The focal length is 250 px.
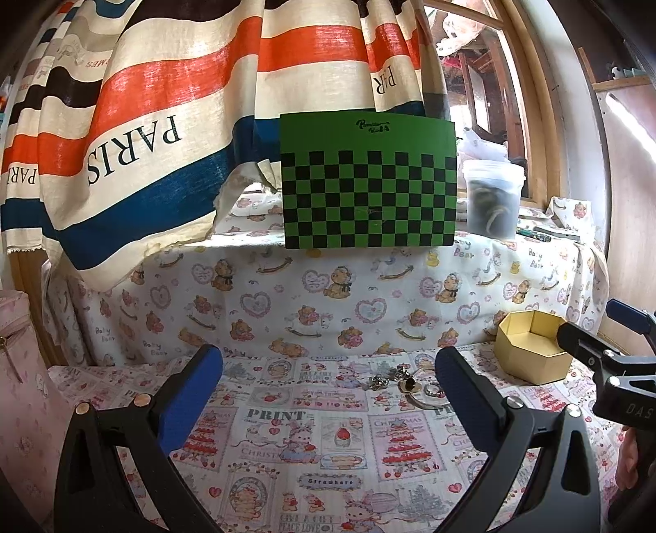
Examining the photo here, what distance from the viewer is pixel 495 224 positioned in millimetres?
268

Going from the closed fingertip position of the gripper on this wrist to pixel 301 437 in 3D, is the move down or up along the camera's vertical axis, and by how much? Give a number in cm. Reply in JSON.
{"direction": "down", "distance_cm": 9.8}

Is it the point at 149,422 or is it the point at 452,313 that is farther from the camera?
the point at 452,313

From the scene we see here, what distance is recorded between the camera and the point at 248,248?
0.257 metres

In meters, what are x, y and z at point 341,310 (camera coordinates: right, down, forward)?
(0.017, 0.040, 0.277)

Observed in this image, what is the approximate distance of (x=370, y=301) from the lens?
275 millimetres

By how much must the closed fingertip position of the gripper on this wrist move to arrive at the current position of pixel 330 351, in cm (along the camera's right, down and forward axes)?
(0.5, 5.8, 16.2)

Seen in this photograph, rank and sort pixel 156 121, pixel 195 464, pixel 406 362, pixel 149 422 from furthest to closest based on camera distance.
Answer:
pixel 406 362 → pixel 156 121 → pixel 195 464 → pixel 149 422

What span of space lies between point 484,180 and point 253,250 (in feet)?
0.954

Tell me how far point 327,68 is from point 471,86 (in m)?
0.948

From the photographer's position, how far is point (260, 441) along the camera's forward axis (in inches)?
6.59

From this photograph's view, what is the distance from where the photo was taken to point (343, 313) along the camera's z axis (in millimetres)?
278

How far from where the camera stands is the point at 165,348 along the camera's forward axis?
0.288 meters

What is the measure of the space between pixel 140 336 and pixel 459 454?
40.1cm

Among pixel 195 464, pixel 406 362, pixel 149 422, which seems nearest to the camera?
pixel 149 422

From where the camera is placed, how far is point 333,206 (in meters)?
0.221

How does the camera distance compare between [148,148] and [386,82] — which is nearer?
[148,148]

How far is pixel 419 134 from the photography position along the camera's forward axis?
19.7 centimetres

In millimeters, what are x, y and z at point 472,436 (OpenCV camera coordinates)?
(50, 56, 62)

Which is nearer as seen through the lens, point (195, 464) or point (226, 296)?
point (195, 464)

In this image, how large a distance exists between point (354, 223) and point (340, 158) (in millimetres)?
60

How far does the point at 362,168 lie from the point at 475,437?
0.211 m

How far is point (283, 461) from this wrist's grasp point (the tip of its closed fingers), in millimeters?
113

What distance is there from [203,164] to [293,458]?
29.9 cm

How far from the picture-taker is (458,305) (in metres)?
0.276

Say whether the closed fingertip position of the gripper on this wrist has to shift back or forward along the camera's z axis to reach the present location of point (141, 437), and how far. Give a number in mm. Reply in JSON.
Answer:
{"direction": "back", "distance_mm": 86}

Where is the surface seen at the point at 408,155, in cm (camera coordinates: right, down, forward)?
(7.5, -10.9, 20.4)
